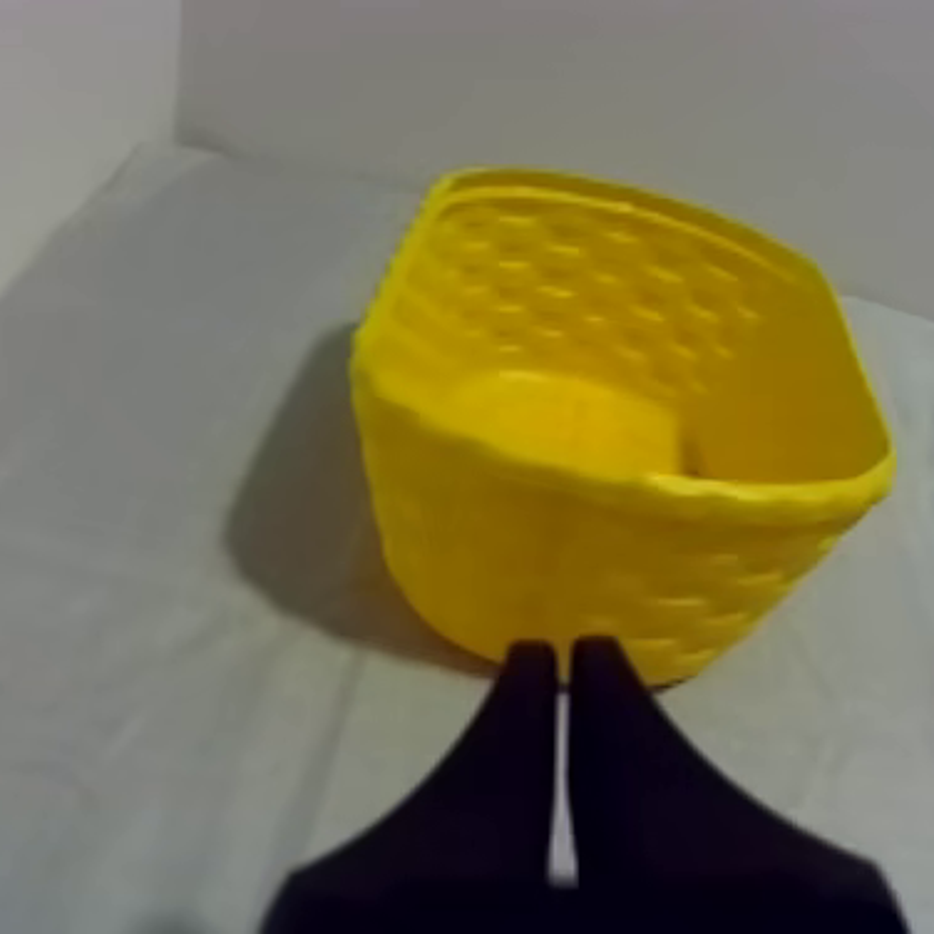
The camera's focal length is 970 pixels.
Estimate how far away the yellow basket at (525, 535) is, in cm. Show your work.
Physical size ≈ 18.1 cm
Edges: (351, 391), (892, 471)
Apparent size = √((892 - 351)² + (471 - 391)²) = 547 px
Distance = focal length · physical size / apparent size = 970 · 18.1 / 547 = 32.1 cm
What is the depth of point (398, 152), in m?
0.676
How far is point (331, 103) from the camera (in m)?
0.658
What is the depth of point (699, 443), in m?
0.497
